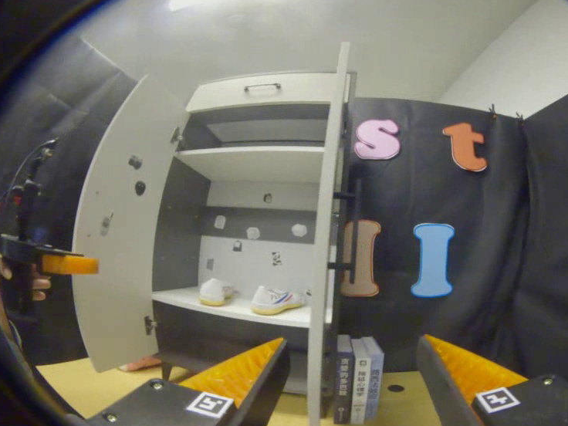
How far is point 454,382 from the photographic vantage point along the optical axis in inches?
2.43

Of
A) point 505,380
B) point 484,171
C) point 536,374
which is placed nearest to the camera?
point 505,380

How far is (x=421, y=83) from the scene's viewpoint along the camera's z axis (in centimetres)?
177.8

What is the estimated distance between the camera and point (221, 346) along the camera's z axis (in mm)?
691

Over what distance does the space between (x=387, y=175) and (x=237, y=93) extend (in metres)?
0.647

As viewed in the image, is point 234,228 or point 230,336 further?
point 234,228

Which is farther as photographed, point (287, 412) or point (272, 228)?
point (272, 228)

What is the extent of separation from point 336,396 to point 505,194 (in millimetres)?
1014

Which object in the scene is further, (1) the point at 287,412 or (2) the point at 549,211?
(2) the point at 549,211

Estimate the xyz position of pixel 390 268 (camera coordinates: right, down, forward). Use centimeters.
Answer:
(37.7, 22.4, 80.8)

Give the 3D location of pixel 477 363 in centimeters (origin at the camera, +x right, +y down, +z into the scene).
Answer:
(8.7, 8.2, 6.9)

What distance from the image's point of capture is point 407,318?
0.746 metres

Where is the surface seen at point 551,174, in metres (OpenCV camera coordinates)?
(1.024, -0.234, 0.536)

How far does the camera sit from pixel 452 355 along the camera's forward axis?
0.283ft

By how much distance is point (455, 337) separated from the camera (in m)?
0.658

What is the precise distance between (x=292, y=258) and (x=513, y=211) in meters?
0.895

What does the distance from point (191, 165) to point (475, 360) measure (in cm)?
87.2

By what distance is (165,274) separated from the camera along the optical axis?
2.242 feet

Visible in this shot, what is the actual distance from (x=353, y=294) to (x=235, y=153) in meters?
0.669

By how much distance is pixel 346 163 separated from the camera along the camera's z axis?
0.536m

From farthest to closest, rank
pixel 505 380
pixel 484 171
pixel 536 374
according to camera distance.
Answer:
pixel 484 171
pixel 536 374
pixel 505 380

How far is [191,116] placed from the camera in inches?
28.72

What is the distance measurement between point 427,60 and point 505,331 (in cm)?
226.9
